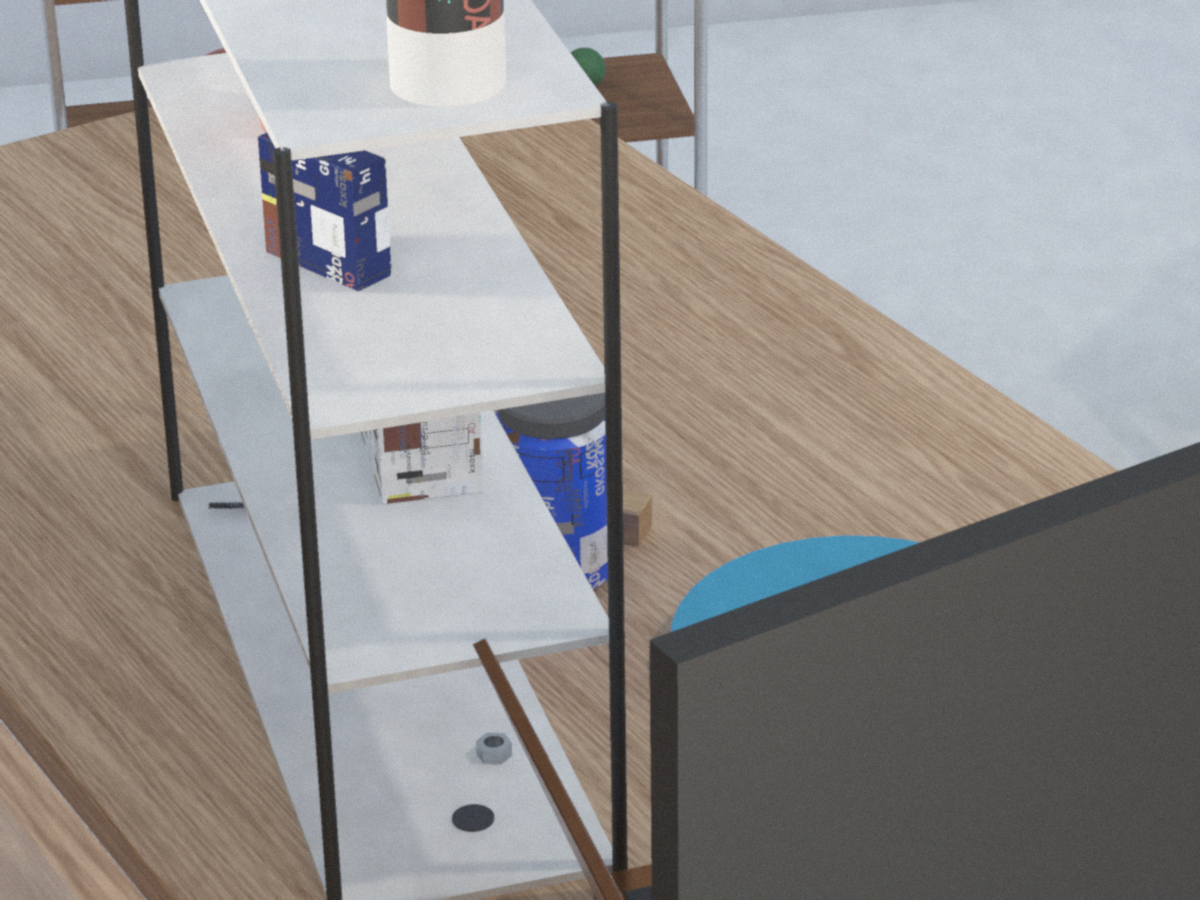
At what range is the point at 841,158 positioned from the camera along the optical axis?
421.2cm

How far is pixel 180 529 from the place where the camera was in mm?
2256

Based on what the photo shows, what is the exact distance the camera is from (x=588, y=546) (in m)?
2.15

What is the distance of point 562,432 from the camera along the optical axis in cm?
210.7

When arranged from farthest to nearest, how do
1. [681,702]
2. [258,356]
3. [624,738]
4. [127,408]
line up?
[127,408]
[258,356]
[624,738]
[681,702]

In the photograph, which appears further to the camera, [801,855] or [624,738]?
[624,738]

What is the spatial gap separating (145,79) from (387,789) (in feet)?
1.60

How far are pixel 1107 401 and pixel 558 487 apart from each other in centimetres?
164.8

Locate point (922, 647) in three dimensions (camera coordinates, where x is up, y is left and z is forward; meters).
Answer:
(-0.079, -0.129, 1.315)

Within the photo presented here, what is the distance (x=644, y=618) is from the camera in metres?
2.15

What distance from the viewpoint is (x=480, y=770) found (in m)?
2.00

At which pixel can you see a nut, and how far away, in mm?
(494,748), 2001 mm

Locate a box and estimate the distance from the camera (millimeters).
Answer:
(334, 214), 1834 millimeters

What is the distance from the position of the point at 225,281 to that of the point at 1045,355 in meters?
1.72

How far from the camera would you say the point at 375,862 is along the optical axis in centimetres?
192.2

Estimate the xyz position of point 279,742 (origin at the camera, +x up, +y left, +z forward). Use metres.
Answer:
(-0.181, 0.198, 2.027)

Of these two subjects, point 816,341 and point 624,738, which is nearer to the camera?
point 624,738

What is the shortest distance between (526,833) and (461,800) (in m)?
0.05

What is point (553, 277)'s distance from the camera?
8.440 ft
